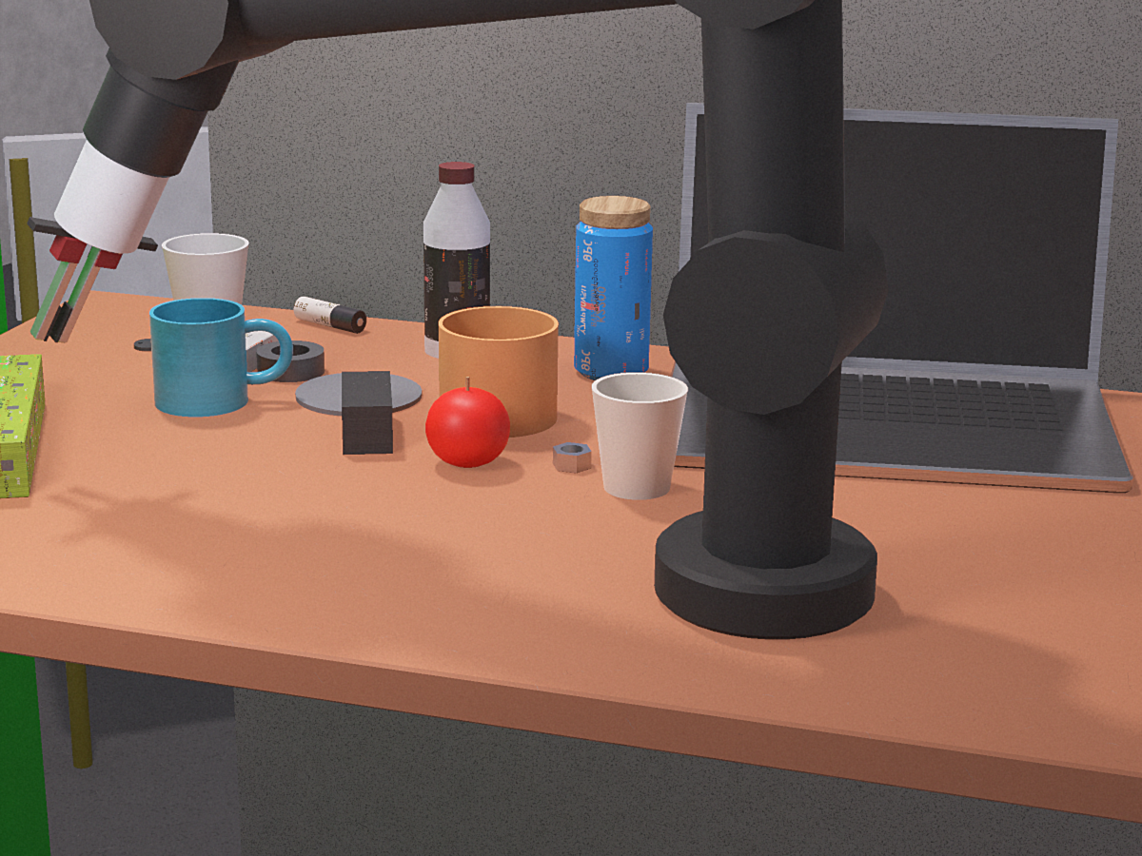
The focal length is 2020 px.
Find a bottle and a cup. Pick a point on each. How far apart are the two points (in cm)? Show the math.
Bottle: at (454, 250), depth ~ 167.9 cm
Cup: at (638, 432), depth ~ 138.9 cm
Difference across the image ~ 20.8 cm
Depth difference = 167.9 - 138.9 = 29.0 cm
Distance = sqrt(difference across the image**2 + depth difference**2) = sqrt(20.8**2 + 29.0**2) = 35.7 cm
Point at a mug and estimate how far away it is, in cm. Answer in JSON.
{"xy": [207, 356], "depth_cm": 155.0}
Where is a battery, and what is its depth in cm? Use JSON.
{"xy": [330, 315], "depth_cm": 178.2}
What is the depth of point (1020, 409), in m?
1.570
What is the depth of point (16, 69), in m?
5.485
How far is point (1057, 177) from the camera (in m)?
1.625
